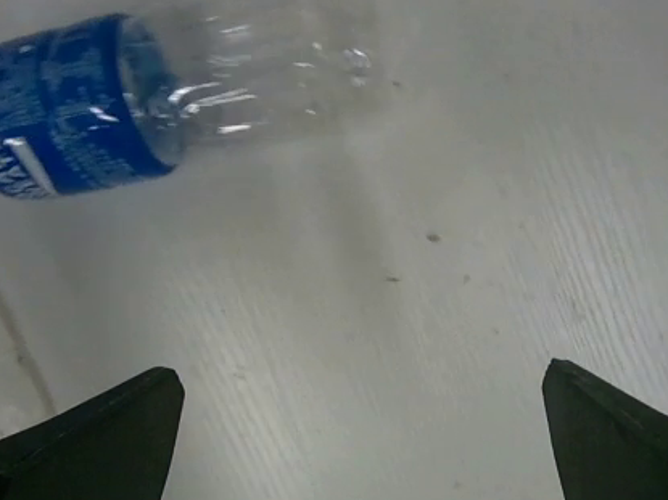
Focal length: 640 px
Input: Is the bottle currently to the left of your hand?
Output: Yes.
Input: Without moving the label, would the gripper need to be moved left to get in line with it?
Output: Yes.
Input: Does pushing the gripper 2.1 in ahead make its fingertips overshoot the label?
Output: No.
